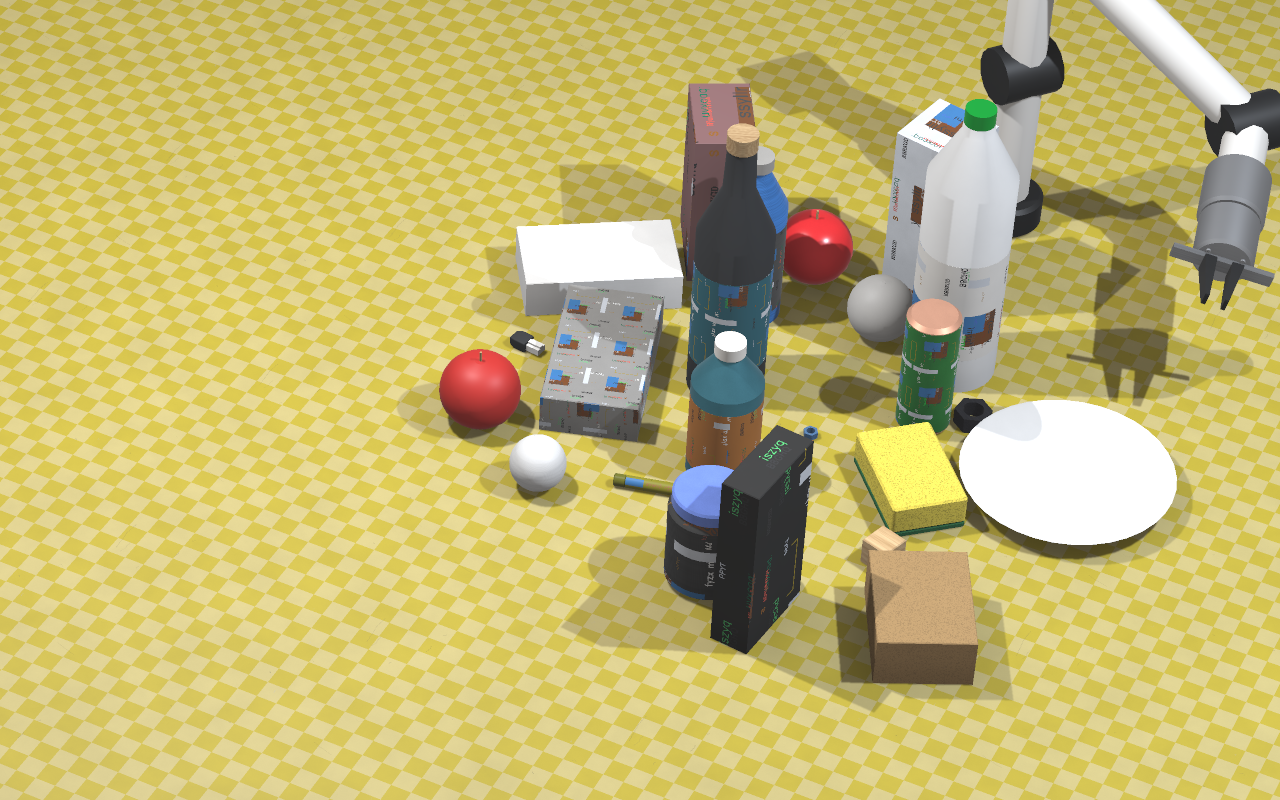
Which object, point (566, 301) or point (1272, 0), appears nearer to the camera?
point (566, 301)

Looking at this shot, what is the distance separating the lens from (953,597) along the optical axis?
11.440 feet

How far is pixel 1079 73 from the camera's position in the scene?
13.764ft

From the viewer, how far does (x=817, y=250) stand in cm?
385.1

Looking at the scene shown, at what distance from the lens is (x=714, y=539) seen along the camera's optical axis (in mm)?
3488

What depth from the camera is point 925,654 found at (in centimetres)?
345.0

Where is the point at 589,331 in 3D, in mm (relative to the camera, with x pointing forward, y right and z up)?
(3765, -49, 66)

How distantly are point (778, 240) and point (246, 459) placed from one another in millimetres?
562

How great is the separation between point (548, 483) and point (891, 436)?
1.084 feet

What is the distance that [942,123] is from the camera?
3.780 m

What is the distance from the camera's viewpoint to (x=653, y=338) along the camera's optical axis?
376.1cm

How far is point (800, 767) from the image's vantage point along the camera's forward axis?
339.0 cm

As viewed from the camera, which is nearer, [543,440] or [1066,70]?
[543,440]

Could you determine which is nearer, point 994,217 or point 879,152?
point 994,217

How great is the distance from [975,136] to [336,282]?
2.225ft

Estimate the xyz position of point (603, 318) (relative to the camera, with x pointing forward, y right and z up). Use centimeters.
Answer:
(378.1, -3.6, 7.9)

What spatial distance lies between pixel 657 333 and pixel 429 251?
0.276 m
